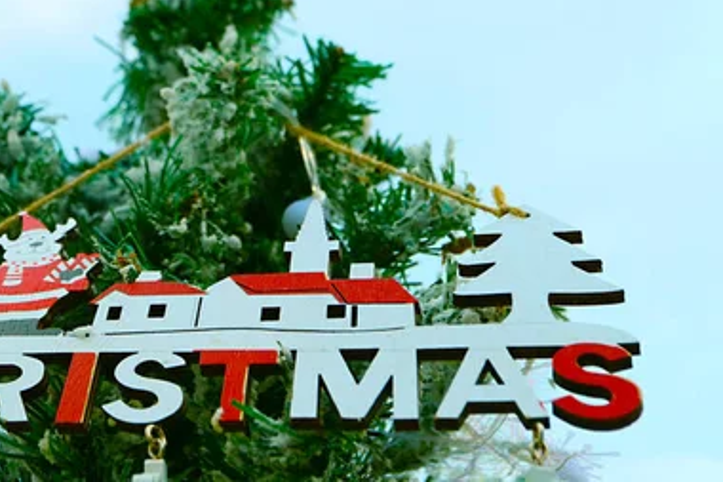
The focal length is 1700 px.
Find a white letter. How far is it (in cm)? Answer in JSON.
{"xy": [354, 391], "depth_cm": 50.7}
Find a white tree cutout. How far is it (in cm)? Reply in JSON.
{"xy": [531, 269], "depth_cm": 53.7}
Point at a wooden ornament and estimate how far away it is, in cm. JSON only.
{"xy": [233, 338], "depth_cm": 53.3}
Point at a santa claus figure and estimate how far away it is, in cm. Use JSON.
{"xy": [25, 279], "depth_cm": 57.9}
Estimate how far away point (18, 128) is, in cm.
73.3
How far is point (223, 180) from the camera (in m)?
0.650
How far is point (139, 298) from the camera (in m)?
0.555
